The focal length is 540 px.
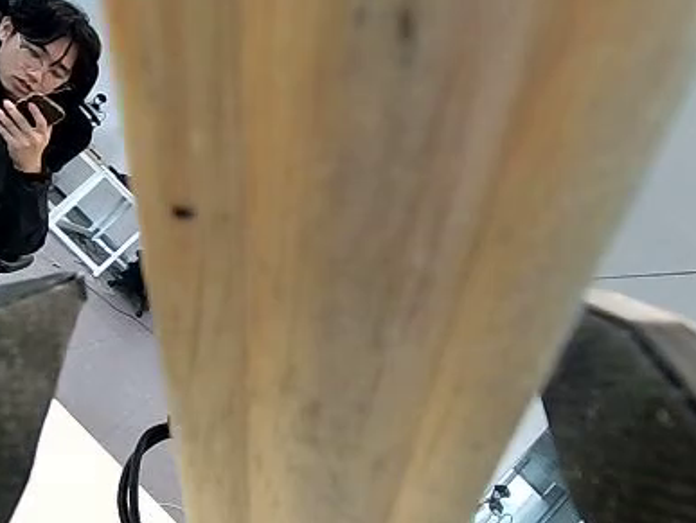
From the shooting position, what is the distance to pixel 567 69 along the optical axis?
4.3 centimetres

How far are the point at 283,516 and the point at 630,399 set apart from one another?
1.85 inches

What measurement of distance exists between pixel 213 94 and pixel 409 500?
58 millimetres

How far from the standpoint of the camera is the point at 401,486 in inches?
2.81

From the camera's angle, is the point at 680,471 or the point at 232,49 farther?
the point at 680,471

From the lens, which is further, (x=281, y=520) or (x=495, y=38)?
(x=281, y=520)

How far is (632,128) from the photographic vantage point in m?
0.047

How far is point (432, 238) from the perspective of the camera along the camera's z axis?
4.8cm

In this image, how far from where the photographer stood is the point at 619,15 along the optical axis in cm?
4.1

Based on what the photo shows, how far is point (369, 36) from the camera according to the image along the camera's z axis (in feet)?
0.130

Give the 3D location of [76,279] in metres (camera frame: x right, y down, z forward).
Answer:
(-0.045, 0.003, 0.087)

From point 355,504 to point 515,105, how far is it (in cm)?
5.4

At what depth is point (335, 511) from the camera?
7.4 centimetres

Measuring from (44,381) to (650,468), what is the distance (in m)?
0.079

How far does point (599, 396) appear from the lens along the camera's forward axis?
0.237ft

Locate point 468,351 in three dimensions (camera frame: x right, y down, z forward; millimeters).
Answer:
(12, 9, 57)

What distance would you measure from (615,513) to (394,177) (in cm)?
5.7

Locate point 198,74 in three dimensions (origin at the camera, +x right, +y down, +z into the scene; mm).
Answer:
(-12, -15, 41)

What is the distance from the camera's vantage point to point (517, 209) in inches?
1.88

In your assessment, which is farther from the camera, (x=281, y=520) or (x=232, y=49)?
(x=281, y=520)
